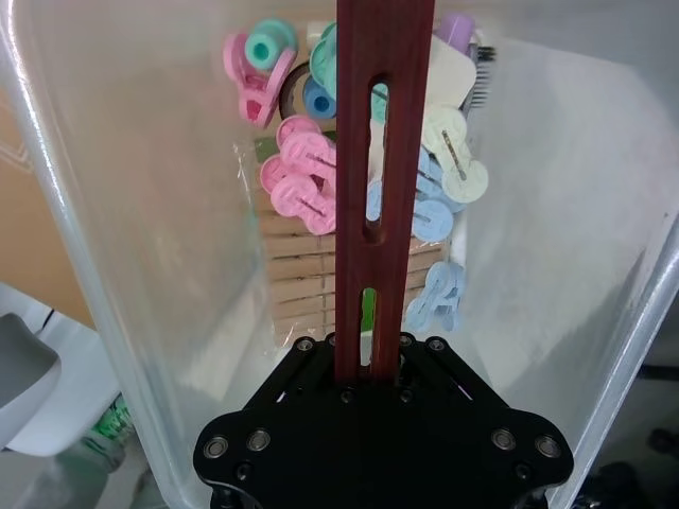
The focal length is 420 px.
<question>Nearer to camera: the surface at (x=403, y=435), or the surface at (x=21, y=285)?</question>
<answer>surface at (x=403, y=435)</answer>
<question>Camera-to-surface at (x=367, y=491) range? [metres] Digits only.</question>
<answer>0.096</answer>
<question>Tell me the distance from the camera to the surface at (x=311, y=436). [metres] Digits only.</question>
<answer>0.110</answer>
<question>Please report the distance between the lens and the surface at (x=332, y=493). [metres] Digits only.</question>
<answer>0.096</answer>
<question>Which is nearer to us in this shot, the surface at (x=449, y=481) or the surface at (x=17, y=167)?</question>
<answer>surface at (x=449, y=481)</answer>
